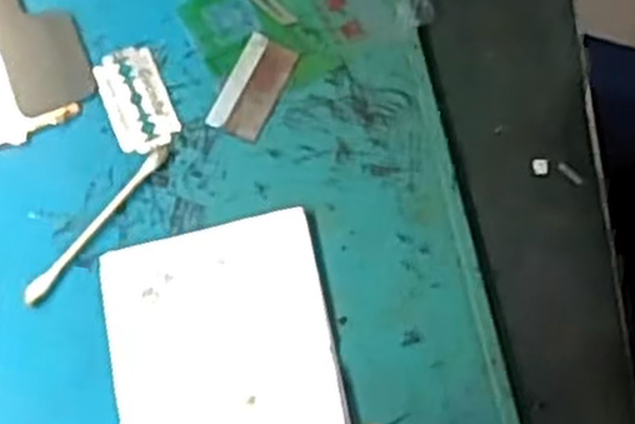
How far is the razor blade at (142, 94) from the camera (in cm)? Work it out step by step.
Endpoints: (115, 51), (155, 148)
Actual size ≈ 3.9 cm
Size in the image = sqrt((155 - 115)^2 + (148 - 51)^2) = 105 px
Focal length ≈ 970 px
Distance from the camera = focal length * actual size / size in the image = 970 * 3.9 / 105 = 36.0 cm
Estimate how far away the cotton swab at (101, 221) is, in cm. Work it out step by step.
Endpoints: (169, 148), (24, 304)
Actual size ≈ 7.5 cm
Size in the image = sqrt((169 - 24)^2 + (304 - 148)^2) = 213 px
Distance from the camera = focal length * actual size / size in the image = 970 * 7.5 / 213 = 34.2 cm
